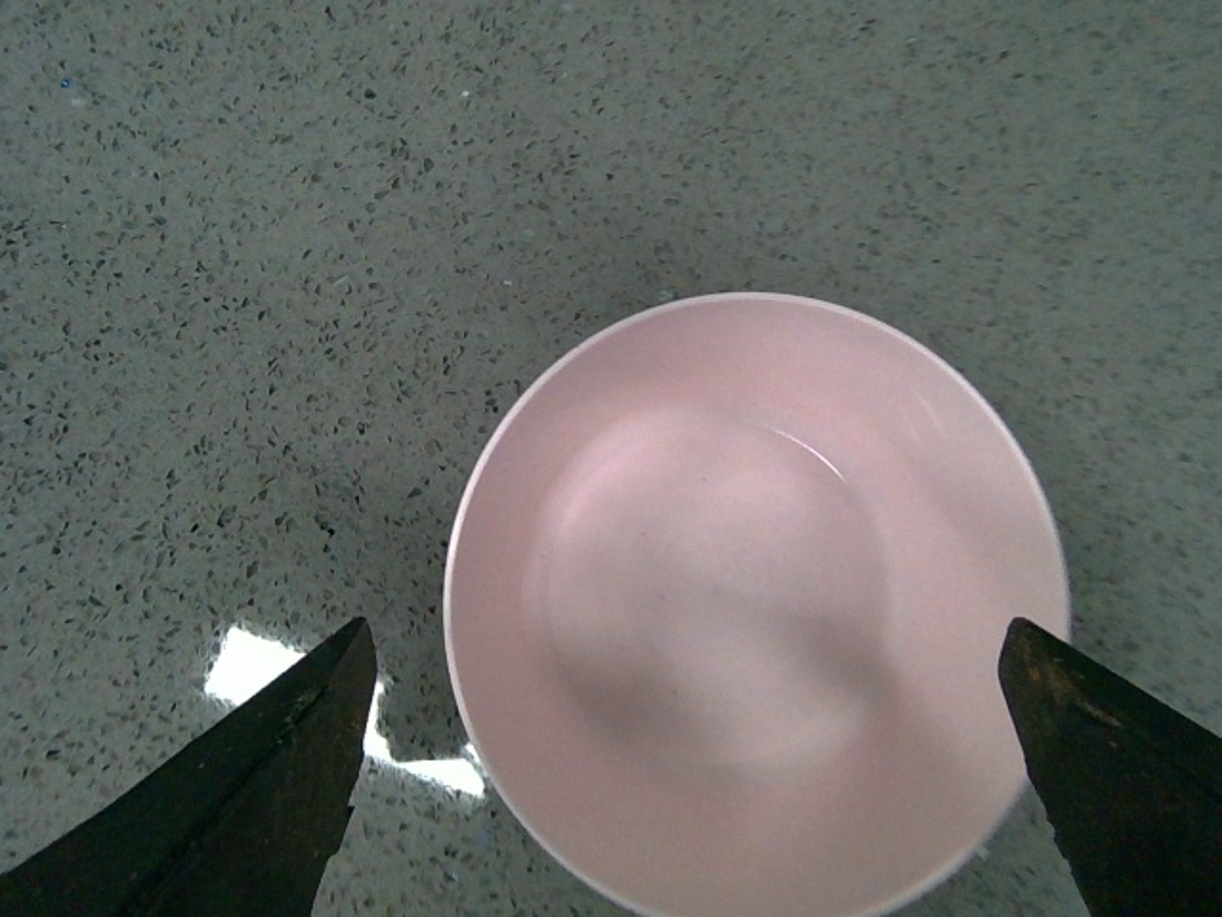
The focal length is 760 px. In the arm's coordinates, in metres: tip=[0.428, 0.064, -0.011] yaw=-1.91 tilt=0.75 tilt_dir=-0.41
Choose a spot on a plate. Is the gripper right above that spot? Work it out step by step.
Plate: at (753, 539)
Where the gripper would land: (617, 638)
Error right in the picture: about 0.033 m
Error up in the picture: about 0.024 m
Picture right, in the arm's axes = (cos(yaw), sin(yaw)) = (cos(-1.91), sin(-1.91)) = (-0.333, -0.943)
Picture up, in the arm's axes = (-sin(yaw), cos(yaw)) = (0.943, -0.333)
Move = error right * picture right + error up * picture up = 0.033 * (-0.333, -0.943) + 0.024 * (0.943, -0.333) = (0.012, -0.039) m
Goal = tip + move = (0.428, 0.064) + (0.012, -0.039) = (0.440, 0.025) m
Distance to move = sqrt(0.012^2 + (-0.039)^2) = 0.041 m
Lined up (within 0.02 m)? 0.041 >= 0.02, so no
